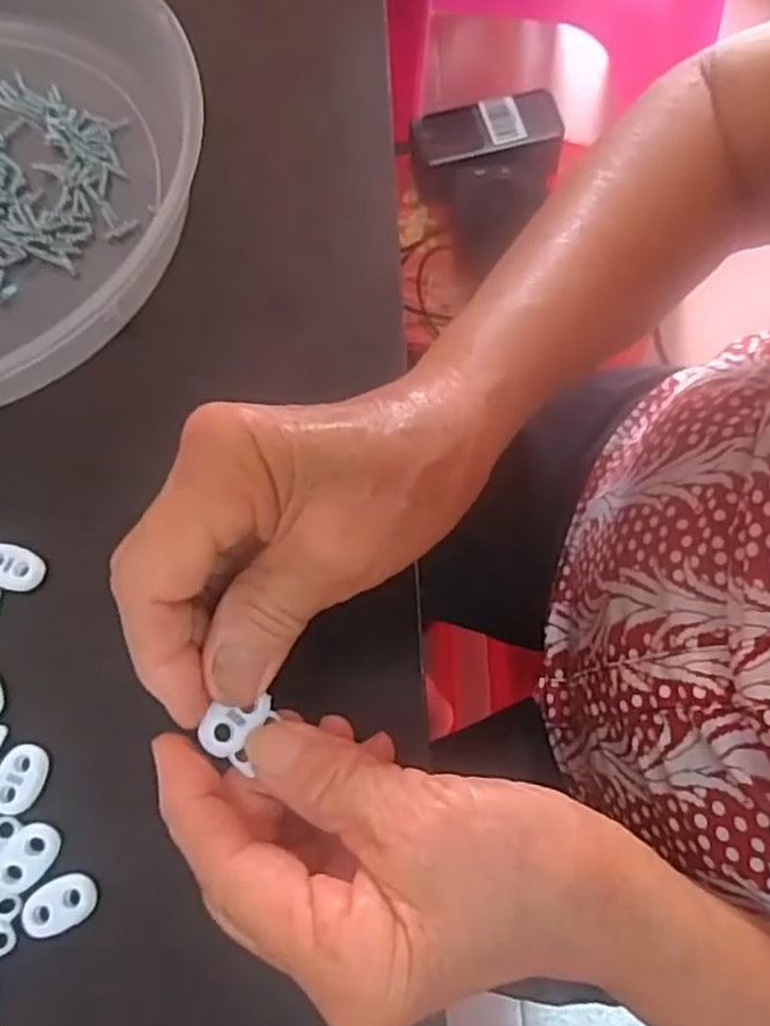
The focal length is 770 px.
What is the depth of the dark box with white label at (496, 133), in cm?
66.6
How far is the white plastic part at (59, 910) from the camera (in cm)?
24.3
